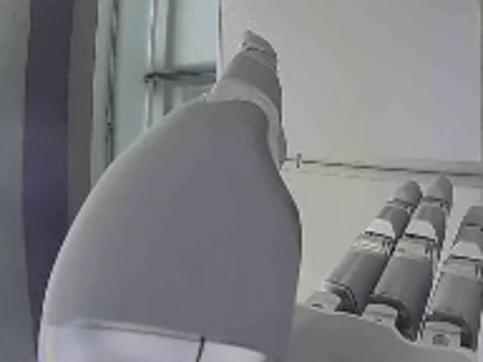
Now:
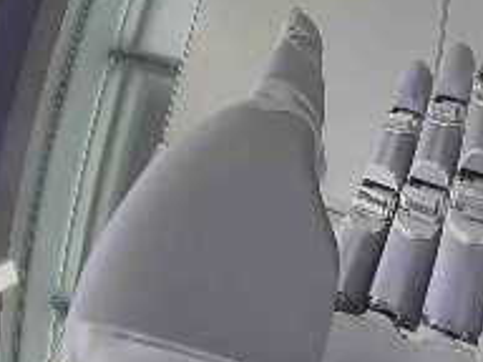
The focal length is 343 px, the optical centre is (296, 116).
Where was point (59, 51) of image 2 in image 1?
[97, 98]
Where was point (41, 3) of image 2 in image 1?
[69, 59]
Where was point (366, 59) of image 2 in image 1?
[404, 1]
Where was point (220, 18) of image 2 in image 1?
[246, 9]
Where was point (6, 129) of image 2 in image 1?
[66, 190]
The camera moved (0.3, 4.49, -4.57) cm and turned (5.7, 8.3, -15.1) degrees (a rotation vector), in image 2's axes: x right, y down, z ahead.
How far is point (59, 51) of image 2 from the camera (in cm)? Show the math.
Same point in image 1: (97, 98)
Lens distortion: too large to triangulate
Depth by eye ≈ 136.9 cm
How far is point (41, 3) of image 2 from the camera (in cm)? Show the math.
Same point in image 1: (69, 59)
Lens distortion: too large to triangulate
Depth by eye ≈ 144.4 cm
